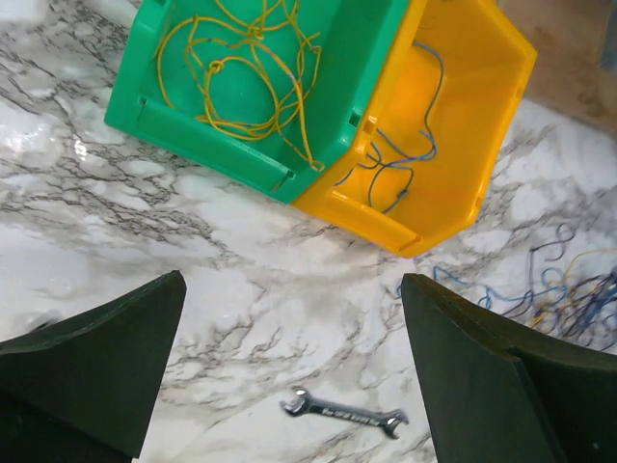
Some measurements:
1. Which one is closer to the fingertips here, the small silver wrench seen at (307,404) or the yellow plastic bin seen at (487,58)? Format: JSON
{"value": "small silver wrench"}
